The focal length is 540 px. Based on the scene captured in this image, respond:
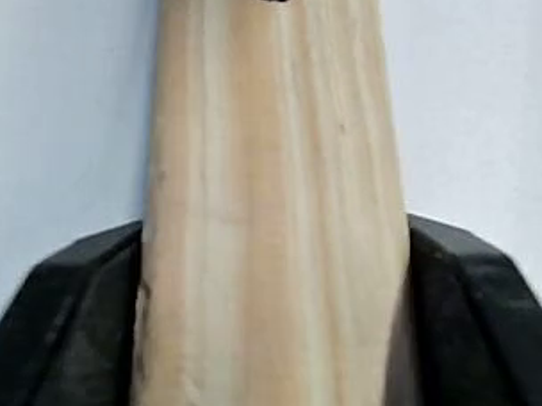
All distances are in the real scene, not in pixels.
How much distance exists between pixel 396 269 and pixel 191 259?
3.1 cm

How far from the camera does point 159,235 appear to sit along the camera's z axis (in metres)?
0.082

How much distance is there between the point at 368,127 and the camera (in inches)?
3.61

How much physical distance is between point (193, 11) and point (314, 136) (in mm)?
32

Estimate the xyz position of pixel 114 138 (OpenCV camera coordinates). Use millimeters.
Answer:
(-31, -13, 109)

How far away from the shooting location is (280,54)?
0.092 meters

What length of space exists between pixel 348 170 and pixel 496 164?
38 mm

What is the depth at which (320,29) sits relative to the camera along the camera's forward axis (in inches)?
3.78

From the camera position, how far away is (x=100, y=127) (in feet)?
0.361

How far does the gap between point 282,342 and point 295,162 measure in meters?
0.028

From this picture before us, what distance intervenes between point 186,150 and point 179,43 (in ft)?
0.069

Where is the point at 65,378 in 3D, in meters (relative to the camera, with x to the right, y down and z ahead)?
(-0.024, 0.020, 0.064)

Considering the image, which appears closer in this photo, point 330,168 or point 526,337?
point 526,337

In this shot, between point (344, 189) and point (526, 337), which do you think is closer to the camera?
point (526, 337)

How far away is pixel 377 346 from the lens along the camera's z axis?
0.079 meters

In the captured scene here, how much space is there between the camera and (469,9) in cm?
11.7

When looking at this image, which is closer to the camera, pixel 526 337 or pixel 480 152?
pixel 526 337

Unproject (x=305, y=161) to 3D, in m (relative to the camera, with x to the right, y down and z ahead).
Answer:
(0.006, -0.007, 0.086)

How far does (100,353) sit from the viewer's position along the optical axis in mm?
71

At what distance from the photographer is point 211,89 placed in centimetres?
9.0

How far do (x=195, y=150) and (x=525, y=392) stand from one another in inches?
2.22
